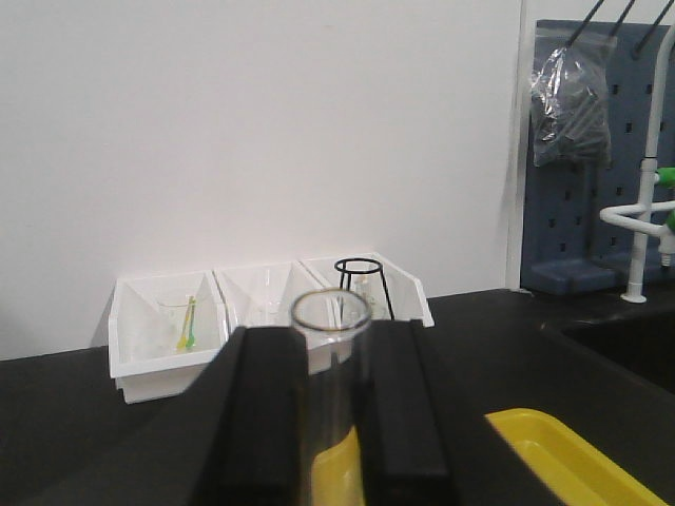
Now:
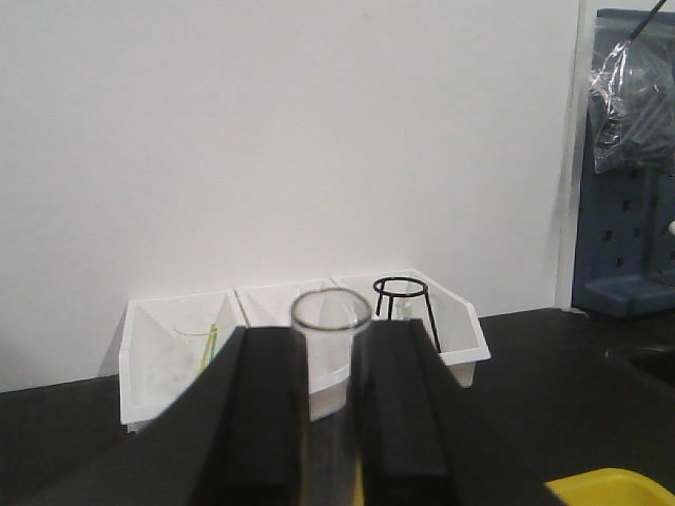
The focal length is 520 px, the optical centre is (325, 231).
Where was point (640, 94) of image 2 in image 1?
[575, 96]
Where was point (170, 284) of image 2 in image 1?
[154, 265]
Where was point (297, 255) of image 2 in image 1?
[269, 240]
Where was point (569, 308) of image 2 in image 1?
[517, 288]
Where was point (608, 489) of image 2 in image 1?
[516, 423]
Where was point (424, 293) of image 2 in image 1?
[379, 271]
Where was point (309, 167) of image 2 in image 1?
[278, 160]
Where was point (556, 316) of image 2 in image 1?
[505, 296]
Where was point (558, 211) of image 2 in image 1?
[506, 201]
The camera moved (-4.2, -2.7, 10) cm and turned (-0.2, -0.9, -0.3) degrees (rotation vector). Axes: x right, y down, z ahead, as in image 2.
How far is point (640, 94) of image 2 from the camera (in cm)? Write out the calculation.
Same point in image 1: (575, 96)
Lens distortion: small
Corrected for the turn = (575, 96) rotated by (0.2, 0.9, 0.3) degrees = (586, 94)
Shift in x = 586 - 640 = -54 px
Pixels from centre = 586 - 325 = 261 px
Depth = (focal length * move right - pixels from centre * move ahead) / shift = (520 * (-4.2) - 261 * 10) / (-54) = (-2184 - 2610) / (-54) = -4794 / (-54) = 88.8 cm
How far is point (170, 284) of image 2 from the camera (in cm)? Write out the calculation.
Same point in image 1: (154, 265)
Lens distortion: small
Corrected for the turn = (154, 265) rotated by (0.2, 0.9, 0.3) degrees = (163, 262)
Shift in y = 262 - 284 = -22 px
Pixels from centre = 262 - 231 = 31 px
Depth = (focal length * move down - pixels from centre * move ahead) / shift = (520 * (-2.7) - 31 * 10) / (-22) = (-1404 - 310) / (-22) = -1714 / (-22) = 77.9 cm
